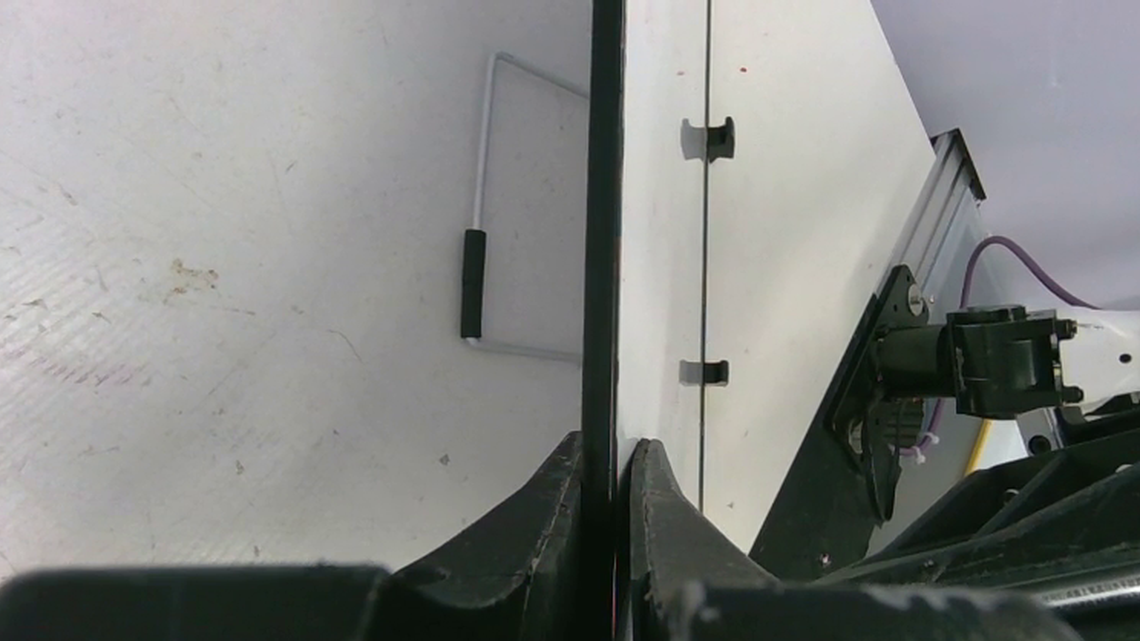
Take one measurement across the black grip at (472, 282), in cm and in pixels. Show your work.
True size ≈ 5.3 cm
Endpoints: (470, 336), (475, 229)
Apparent size = √((475 - 470)² + (336 - 229)²) = 107 px
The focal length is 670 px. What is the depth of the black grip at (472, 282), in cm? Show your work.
Distance = focal length · true size / apparent size = 670 · 5.3 / 107 = 33.2 cm
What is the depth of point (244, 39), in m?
0.260
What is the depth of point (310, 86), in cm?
27.7
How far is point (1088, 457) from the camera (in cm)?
16.1
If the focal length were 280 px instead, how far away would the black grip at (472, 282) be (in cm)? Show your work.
Distance = focal length · true size / apparent size = 280 · 5.3 / 107 = 13.9 cm
